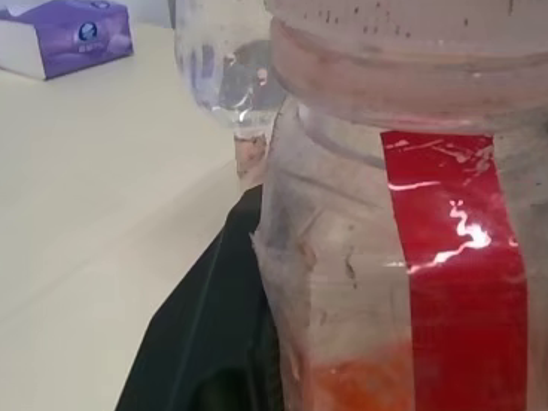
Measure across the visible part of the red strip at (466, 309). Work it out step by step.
Physical span ≈ 1.1 cm
Edges: (411, 316), (525, 303)
Apparent span = √((525 − 411)² + (316 − 303)²) = 115 px
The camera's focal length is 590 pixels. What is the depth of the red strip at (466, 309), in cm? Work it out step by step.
Distance = focal length × physical span ÷ apparent span = 590 × 1.1 ÷ 115 = 5.6 cm
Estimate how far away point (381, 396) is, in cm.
6.1
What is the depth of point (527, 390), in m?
0.061
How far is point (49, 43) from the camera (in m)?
0.605
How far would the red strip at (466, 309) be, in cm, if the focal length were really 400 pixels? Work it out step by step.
Distance = focal length × physical span ÷ apparent span = 400 × 1.1 ÷ 115 = 3.8 cm
